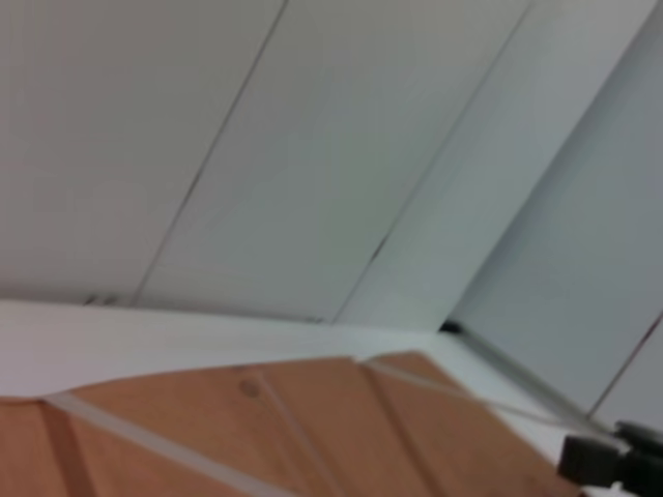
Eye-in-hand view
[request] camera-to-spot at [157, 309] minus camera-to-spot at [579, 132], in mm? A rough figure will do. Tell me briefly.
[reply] Around -431 millimeters, I think.
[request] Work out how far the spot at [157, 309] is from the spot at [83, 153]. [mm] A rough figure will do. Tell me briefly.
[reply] roughly 259 millimeters
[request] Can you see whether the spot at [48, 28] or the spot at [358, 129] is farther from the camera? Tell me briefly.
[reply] It's the spot at [358, 129].
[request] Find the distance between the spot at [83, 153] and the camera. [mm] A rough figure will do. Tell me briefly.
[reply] 675 millimeters, roughly.
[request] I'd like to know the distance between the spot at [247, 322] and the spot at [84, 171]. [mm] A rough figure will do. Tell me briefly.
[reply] 359 millimeters
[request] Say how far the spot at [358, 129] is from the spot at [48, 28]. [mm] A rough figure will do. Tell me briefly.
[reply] Looks like 434 millimeters.
